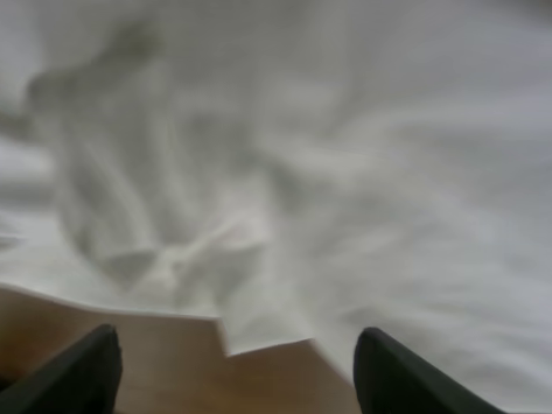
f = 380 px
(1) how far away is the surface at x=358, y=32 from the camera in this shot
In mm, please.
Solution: 124 mm
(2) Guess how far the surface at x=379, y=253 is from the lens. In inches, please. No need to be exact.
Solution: 6 in
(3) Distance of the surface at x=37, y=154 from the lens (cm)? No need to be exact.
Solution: 17 cm
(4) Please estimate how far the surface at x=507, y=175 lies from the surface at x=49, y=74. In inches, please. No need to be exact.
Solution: 7 in
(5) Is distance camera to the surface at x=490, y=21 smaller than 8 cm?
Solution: no
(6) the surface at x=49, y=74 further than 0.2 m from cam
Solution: no
